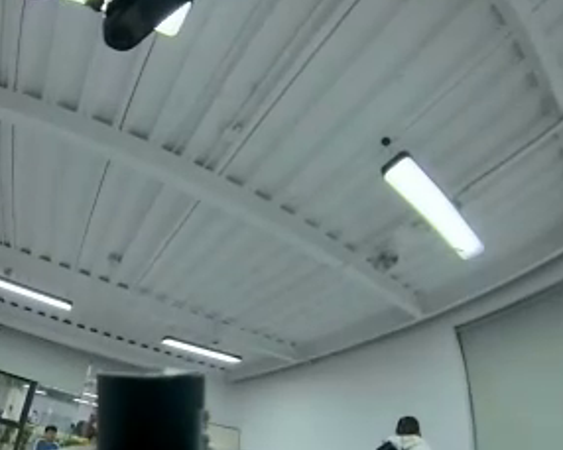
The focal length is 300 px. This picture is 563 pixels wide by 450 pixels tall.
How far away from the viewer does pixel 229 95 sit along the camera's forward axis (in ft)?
5.689

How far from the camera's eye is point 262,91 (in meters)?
1.743

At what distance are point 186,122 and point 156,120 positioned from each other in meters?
0.184

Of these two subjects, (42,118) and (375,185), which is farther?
(375,185)

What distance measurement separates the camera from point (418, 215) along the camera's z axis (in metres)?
2.552

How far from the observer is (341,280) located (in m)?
3.194

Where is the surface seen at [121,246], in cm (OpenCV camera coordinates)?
(-149.3, 16.2, 255.6)

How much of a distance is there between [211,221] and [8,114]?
1672mm

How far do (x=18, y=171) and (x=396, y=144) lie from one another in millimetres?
2739

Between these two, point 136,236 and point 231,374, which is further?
point 231,374

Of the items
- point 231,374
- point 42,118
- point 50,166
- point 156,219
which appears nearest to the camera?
point 42,118

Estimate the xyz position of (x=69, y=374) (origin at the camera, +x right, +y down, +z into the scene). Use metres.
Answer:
(-3.180, 2.306, 3.411)

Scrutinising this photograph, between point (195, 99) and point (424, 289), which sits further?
point (424, 289)

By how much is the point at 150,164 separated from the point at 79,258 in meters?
1.697

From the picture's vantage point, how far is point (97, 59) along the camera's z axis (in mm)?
1413

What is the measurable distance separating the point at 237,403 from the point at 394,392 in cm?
302.4

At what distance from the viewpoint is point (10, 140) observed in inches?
61.73

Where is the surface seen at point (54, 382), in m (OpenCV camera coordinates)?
(-3.338, 2.369, 3.173)

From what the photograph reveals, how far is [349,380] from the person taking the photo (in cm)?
377.6

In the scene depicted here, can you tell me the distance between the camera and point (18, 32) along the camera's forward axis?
115.4 cm

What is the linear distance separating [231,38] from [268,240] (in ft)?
5.306

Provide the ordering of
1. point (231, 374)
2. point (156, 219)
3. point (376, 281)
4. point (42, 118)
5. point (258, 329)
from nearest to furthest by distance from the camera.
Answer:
1. point (42, 118)
2. point (156, 219)
3. point (376, 281)
4. point (258, 329)
5. point (231, 374)

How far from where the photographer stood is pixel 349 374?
3.836 m
